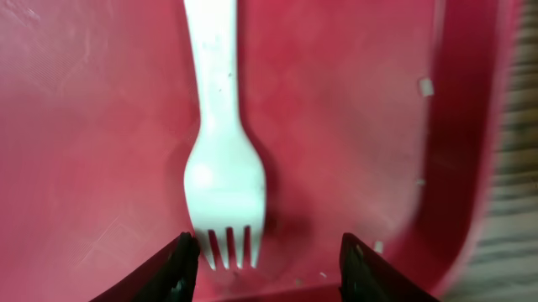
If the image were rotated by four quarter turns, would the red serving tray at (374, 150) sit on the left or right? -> Right.
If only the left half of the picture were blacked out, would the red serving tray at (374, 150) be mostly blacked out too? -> No.
